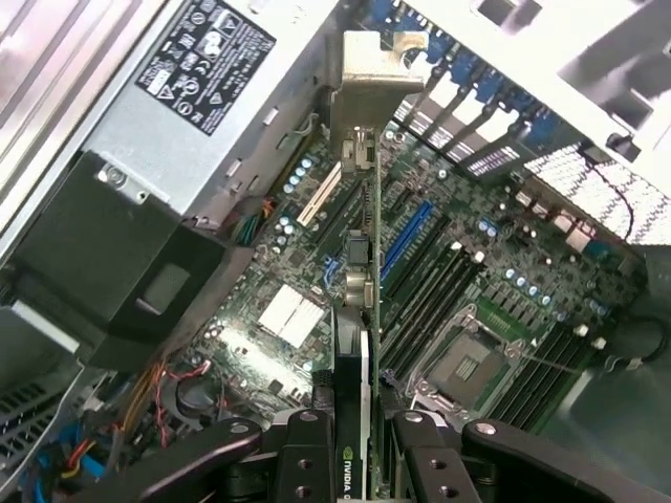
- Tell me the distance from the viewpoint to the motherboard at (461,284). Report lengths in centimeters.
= 37.1
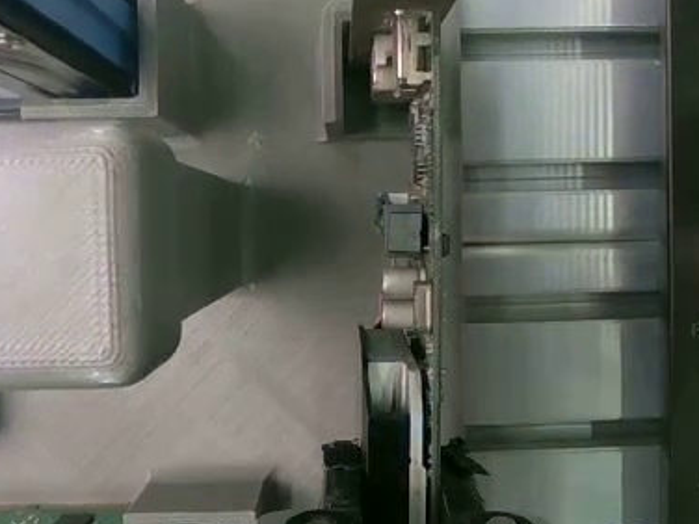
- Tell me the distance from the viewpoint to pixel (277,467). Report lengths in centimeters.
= 22.3
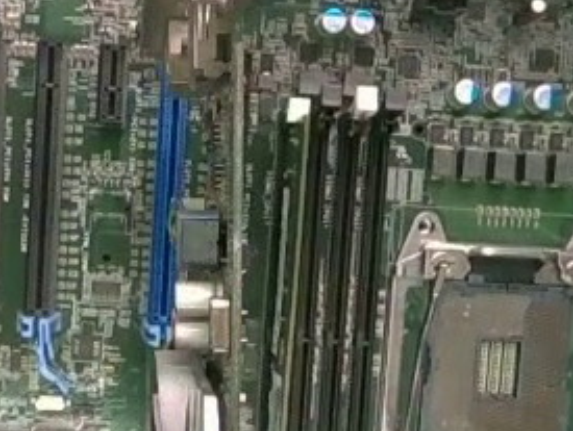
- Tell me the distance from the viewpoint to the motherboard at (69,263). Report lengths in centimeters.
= 26.9
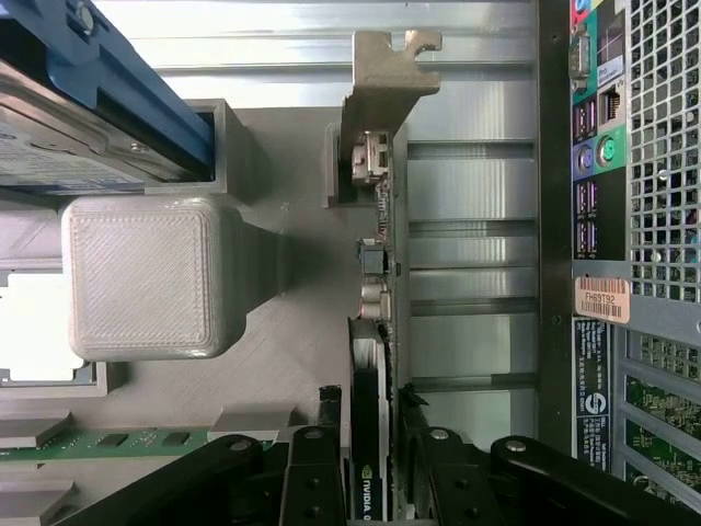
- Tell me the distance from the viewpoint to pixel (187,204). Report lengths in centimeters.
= 7.3
